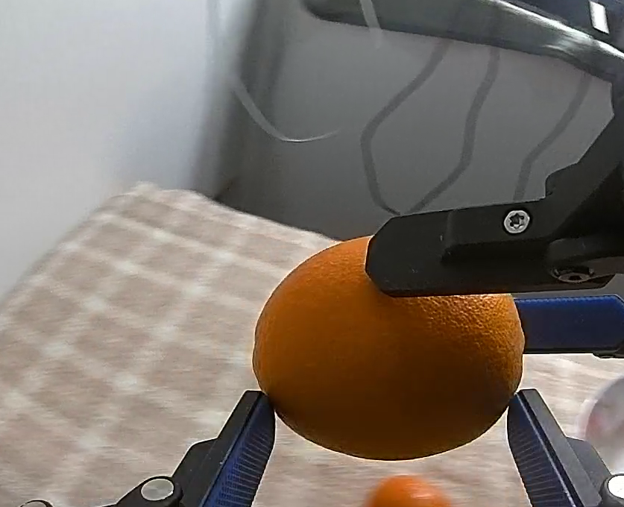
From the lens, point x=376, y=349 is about ten centimetres away.
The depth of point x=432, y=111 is fifty-one centimetres.
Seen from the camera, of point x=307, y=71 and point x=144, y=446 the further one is point x=307, y=71.
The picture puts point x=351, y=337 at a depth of ten centimetres.
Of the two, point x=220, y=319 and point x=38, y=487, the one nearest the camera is point x=38, y=487.
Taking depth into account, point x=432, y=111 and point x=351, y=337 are forty-seven centimetres apart.
